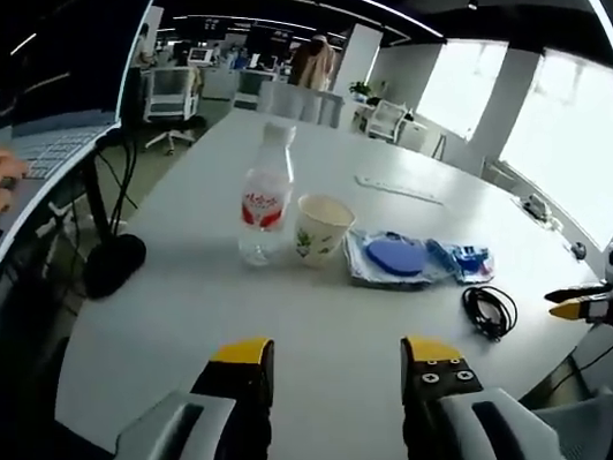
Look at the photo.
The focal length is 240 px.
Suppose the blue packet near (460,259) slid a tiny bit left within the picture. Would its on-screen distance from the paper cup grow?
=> No
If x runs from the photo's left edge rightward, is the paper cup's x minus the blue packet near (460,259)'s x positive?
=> No
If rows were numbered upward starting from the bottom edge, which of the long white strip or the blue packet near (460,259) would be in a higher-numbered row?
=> The long white strip
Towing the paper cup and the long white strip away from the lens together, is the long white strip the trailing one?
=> No
